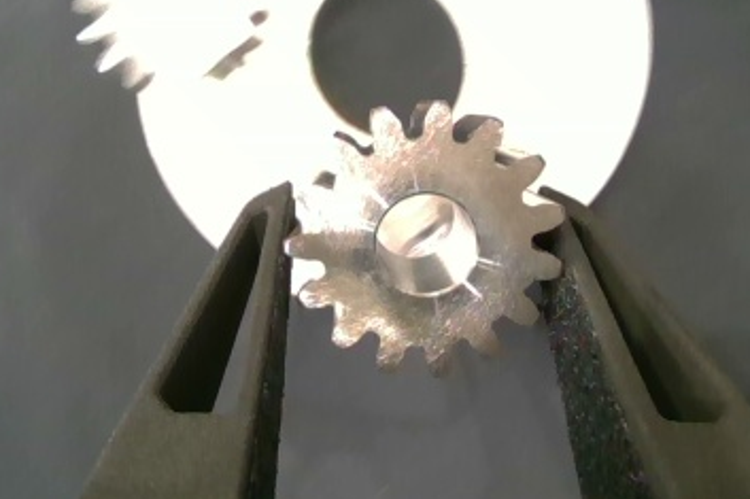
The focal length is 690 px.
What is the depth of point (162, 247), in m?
0.211
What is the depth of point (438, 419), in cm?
21.2
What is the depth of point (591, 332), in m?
0.091
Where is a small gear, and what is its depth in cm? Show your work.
Pixel: (451, 266)
Edges: (378, 334), (486, 119)
Size in pixels = √((486 − 378)² + (334 − 119)²) = 241 px
Real size ≈ 3.6 cm
Depth = focal length × real size / size in pixels = 690 × 3.6 / 241 = 10.3 cm
